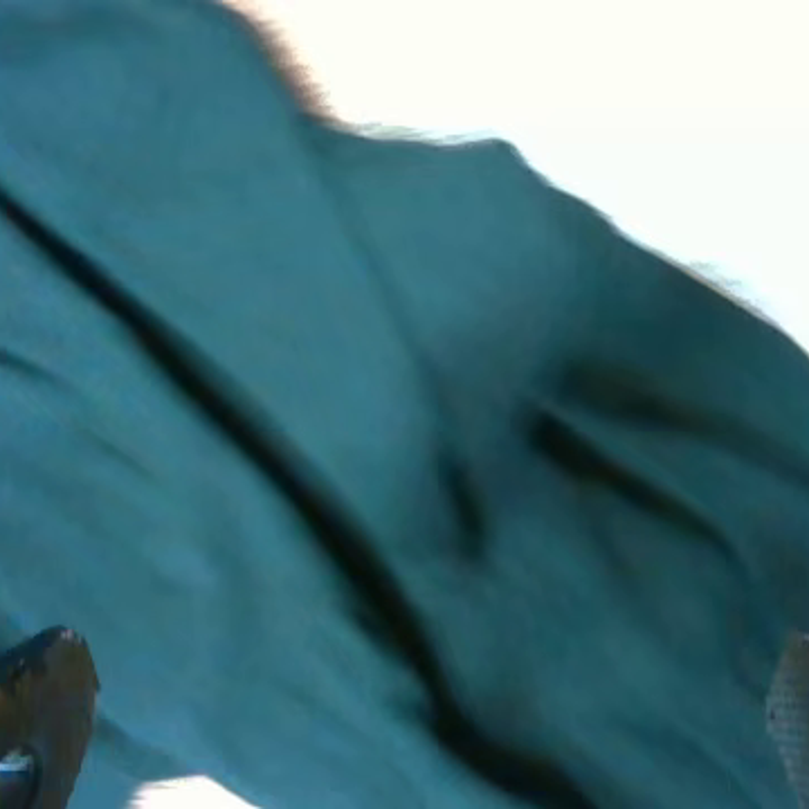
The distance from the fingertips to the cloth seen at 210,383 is 156 millimetres.
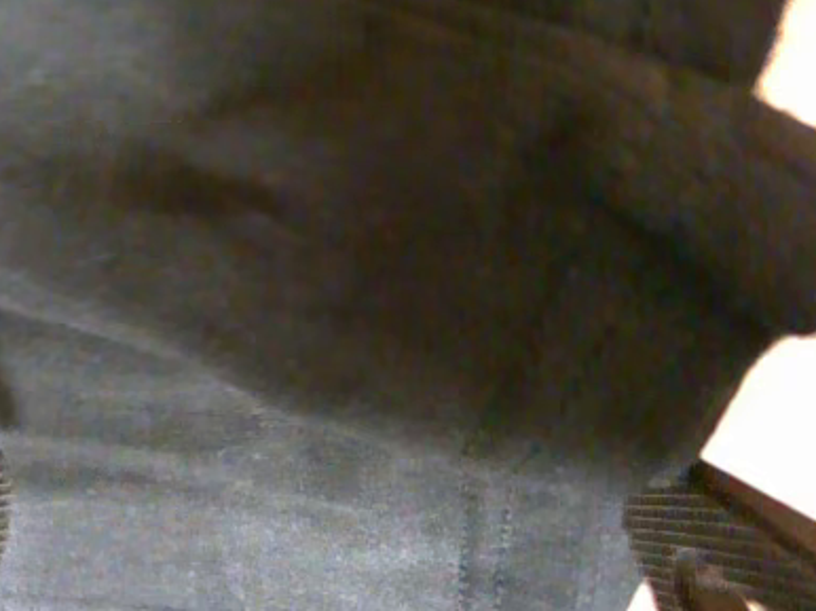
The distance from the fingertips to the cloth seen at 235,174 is 43 millimetres.
